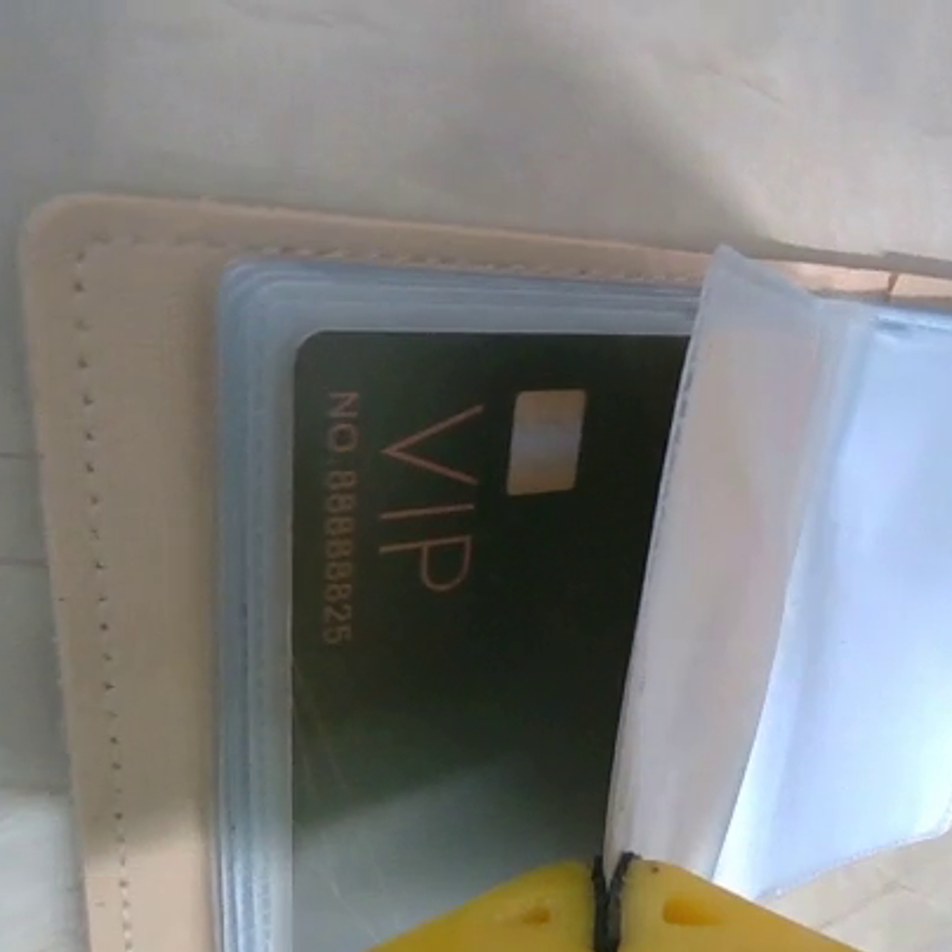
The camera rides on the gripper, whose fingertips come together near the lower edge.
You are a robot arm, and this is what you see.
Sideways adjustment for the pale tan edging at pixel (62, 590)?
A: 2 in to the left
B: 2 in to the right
A
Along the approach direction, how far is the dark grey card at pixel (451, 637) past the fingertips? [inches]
1 in
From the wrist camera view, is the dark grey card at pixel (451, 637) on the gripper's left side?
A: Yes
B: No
A
